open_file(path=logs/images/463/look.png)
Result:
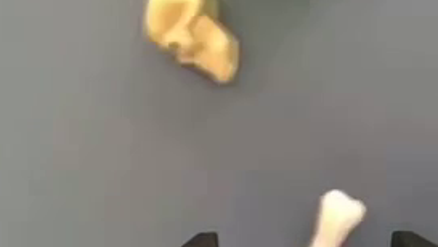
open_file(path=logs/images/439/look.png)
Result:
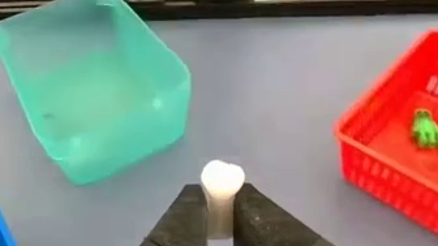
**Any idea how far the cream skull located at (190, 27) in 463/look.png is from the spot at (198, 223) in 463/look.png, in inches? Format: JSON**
{"value_in": 1.7}

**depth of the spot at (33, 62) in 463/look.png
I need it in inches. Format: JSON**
{"value_in": 5.1}

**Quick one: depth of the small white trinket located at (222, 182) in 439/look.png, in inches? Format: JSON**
{"value_in": 3.7}

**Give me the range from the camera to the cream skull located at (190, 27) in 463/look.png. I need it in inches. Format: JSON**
{"value_in": 4.4}

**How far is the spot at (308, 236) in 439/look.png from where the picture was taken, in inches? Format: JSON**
{"value_in": 3.0}

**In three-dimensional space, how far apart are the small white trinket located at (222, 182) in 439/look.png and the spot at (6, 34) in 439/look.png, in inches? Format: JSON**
{"value_in": 14.8}

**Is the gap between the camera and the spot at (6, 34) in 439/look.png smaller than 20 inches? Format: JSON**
{"value": true}

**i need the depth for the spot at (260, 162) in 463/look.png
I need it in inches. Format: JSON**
{"value_in": 4.6}

